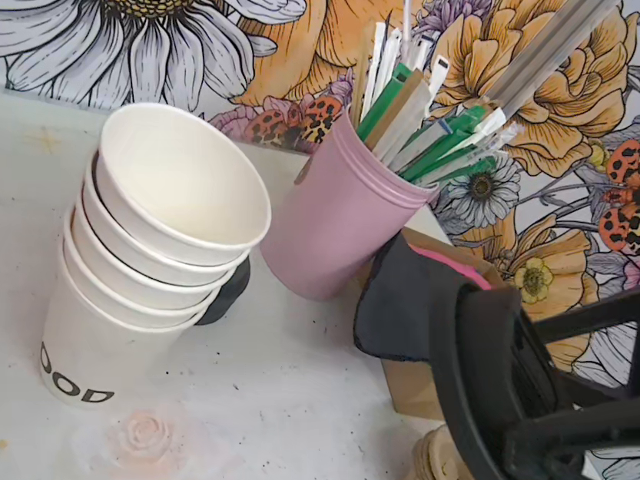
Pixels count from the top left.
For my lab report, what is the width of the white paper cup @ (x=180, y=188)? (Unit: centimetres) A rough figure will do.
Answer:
Around 9 centimetres, I'd say.
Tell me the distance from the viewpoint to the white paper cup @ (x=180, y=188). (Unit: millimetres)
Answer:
275 millimetres or so.
